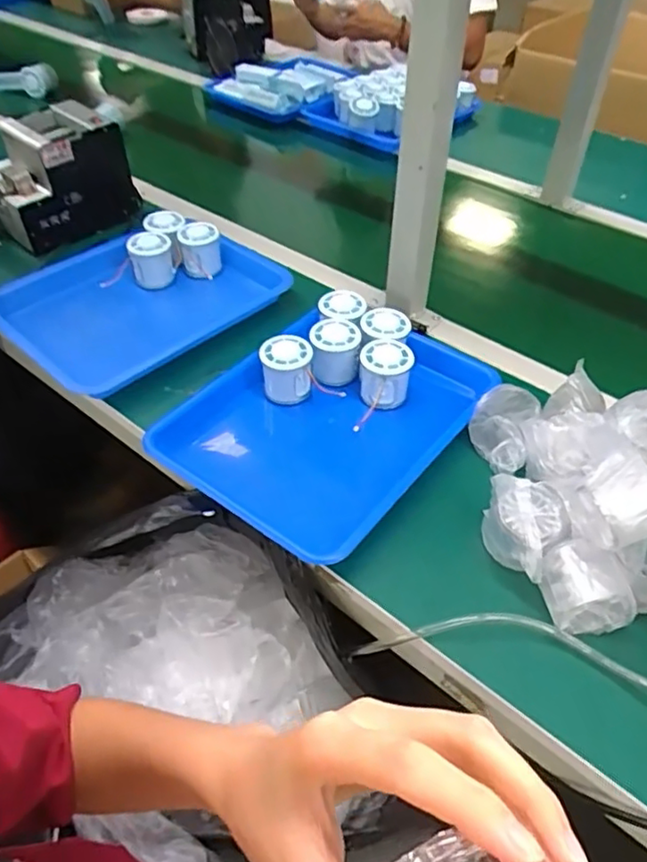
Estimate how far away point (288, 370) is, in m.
0.673
